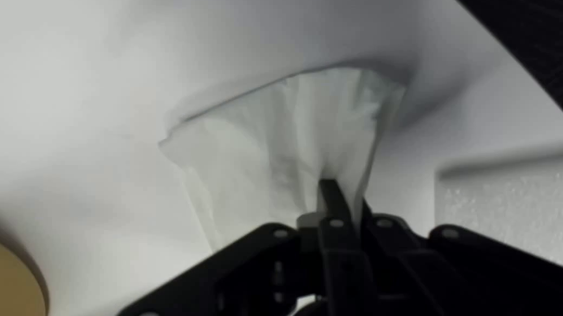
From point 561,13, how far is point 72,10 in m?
1.04

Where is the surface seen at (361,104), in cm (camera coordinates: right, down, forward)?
(3.3, -2.2, 16.7)

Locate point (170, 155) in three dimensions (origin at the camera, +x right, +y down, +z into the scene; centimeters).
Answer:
(-5.2, -0.1, 18.5)

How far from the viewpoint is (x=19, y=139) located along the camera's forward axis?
0.587 ft

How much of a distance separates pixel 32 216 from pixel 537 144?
0.25 m

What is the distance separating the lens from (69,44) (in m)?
0.17

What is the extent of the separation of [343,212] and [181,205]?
0.09 metres

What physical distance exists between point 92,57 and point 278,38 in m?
0.08

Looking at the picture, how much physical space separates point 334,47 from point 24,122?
0.14 meters

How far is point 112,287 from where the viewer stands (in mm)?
210

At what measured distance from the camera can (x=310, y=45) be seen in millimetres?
173

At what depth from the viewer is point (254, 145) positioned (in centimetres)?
17.7

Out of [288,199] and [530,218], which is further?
[530,218]

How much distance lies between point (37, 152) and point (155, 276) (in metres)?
0.09

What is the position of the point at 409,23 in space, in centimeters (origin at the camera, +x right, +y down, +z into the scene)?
(5.4, -5.7, 17.3)

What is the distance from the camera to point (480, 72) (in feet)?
0.60

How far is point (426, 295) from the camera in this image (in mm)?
89

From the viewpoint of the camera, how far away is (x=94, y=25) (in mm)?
164

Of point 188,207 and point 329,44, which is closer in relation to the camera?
point 329,44

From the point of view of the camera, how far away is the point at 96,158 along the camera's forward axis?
0.18 metres

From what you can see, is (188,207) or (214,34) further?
(188,207)
